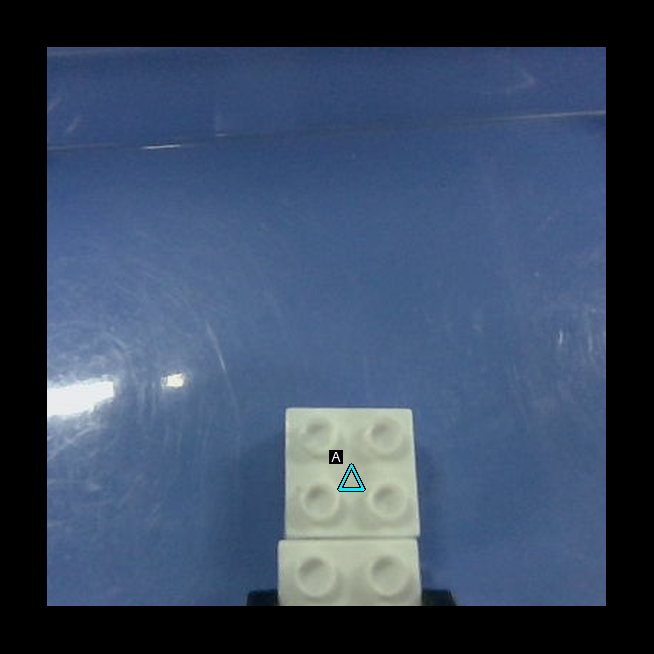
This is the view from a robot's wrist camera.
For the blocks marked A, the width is 1.2 inches.
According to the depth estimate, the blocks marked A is 6.3 inches from the camera.
